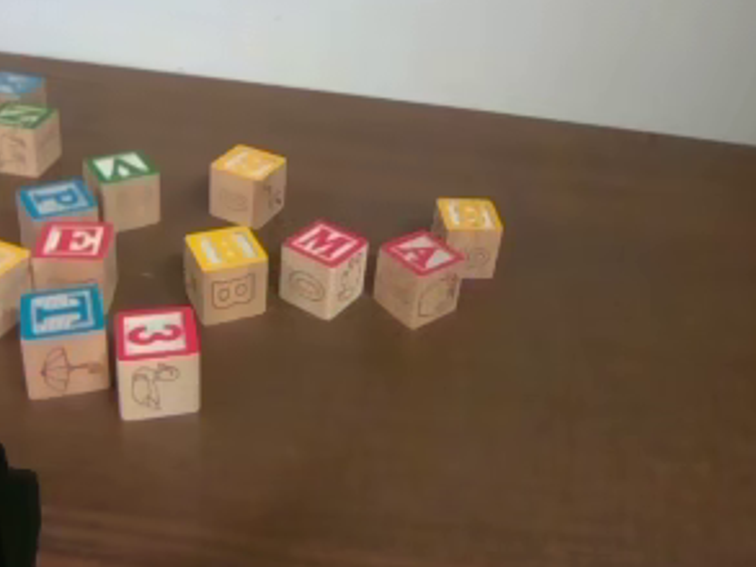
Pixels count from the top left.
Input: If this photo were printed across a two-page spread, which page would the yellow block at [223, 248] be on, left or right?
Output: Left.
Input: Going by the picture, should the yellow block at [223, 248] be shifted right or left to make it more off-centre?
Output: Left.
